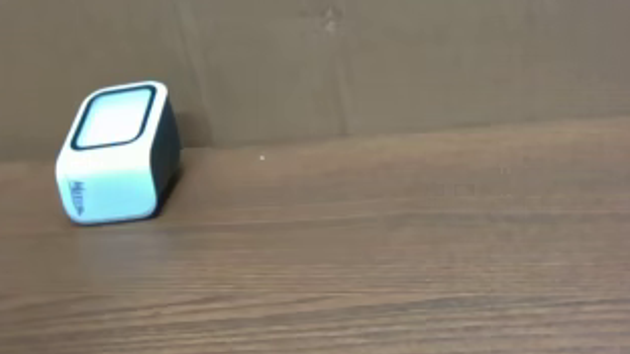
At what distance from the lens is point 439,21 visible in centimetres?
58.3

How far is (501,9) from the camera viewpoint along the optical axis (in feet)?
1.852

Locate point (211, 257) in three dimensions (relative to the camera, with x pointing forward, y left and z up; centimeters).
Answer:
(49.6, 7.9, -6.1)

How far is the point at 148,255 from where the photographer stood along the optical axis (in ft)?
1.692

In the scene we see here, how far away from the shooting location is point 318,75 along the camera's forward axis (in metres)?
0.637

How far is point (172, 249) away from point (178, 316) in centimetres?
9.0

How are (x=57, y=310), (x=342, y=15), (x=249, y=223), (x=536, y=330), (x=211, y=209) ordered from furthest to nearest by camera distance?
1. (x=342, y=15)
2. (x=211, y=209)
3. (x=249, y=223)
4. (x=57, y=310)
5. (x=536, y=330)

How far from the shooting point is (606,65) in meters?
0.565

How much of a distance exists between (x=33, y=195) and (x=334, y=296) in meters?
0.395

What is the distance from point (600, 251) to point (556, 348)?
0.311 feet

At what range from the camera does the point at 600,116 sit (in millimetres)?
587

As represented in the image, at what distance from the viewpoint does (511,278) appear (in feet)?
1.343

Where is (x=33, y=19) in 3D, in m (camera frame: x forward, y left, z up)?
(0.692, 0.304, 0.170)

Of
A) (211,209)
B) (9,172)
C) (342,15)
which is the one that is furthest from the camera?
(9,172)

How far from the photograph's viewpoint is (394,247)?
462 millimetres

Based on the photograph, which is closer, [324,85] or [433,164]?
[433,164]

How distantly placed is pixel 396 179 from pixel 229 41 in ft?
0.732

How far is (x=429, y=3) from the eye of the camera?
578mm

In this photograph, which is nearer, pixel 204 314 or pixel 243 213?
pixel 204 314

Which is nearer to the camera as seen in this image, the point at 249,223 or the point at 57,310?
the point at 57,310

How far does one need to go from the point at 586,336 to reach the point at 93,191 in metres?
0.403

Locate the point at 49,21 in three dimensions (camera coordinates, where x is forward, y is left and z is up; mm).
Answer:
(688, 284, 166)

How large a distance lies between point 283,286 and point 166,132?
0.226 meters
